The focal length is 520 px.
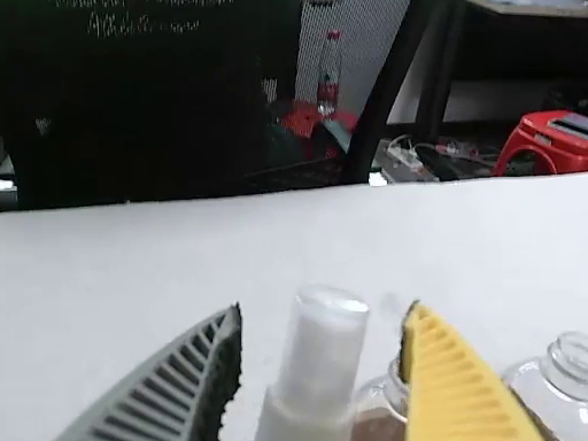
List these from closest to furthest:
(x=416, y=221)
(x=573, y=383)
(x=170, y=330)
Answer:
(x=573, y=383) < (x=170, y=330) < (x=416, y=221)

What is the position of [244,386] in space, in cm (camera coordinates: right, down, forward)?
(-2.7, 9.1, 28.4)

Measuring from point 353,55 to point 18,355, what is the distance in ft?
1.311

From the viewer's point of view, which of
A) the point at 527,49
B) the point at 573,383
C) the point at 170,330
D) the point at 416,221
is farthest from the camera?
the point at 527,49

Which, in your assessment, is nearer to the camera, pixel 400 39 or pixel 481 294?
pixel 481 294

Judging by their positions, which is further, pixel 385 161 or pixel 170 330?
pixel 385 161

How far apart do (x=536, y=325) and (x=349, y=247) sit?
0.137 meters

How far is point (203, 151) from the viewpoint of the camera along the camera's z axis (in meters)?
0.561

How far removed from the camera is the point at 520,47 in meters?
1.995

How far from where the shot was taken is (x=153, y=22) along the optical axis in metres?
0.443

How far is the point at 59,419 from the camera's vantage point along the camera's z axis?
10.22 inches

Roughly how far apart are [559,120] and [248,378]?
157.5 cm

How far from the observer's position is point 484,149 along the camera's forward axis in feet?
7.220

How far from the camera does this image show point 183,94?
1.671 ft

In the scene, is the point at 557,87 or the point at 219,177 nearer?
the point at 219,177

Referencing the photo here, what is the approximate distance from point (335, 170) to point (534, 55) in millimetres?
1736

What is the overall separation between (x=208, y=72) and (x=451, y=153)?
1.824 m

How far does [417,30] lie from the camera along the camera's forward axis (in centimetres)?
51.4

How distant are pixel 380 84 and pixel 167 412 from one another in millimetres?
524

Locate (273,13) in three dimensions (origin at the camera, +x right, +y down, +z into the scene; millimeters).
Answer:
(-18, -184, 458)

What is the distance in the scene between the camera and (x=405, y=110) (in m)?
2.135

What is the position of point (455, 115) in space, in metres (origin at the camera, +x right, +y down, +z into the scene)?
(0.683, -0.445, 2.210)

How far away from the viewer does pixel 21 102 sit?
493 millimetres
